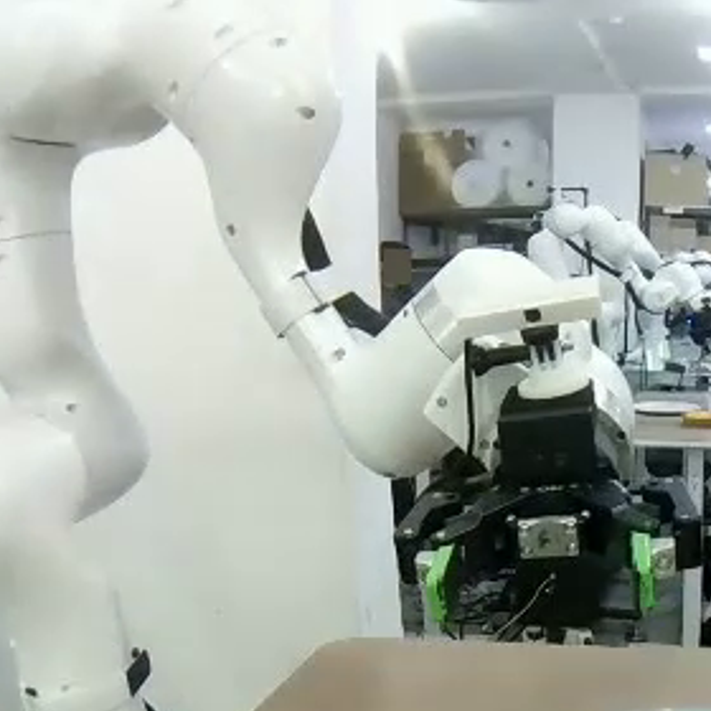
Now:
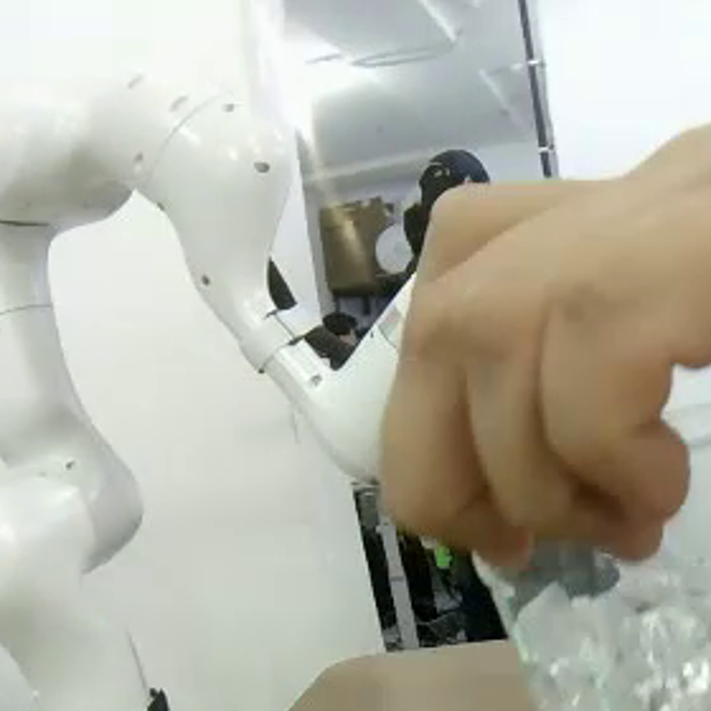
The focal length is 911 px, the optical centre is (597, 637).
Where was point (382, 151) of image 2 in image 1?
[471, 84]
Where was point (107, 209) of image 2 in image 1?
[140, 134]
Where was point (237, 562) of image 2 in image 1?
[259, 495]
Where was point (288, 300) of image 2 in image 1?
[321, 259]
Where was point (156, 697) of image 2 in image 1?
[138, 657]
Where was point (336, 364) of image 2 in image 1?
[365, 336]
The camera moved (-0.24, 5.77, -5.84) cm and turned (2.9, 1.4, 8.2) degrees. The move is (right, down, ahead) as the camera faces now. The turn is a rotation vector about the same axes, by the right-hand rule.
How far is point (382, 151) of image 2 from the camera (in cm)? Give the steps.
Same point in image 1: (471, 84)
Lens distortion: too large to triangulate
Depth ≈ 489.1 cm
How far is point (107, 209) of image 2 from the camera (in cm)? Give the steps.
Same point in image 1: (140, 134)
Lens distortion: too large to triangulate
Depth ≈ 61.8 cm
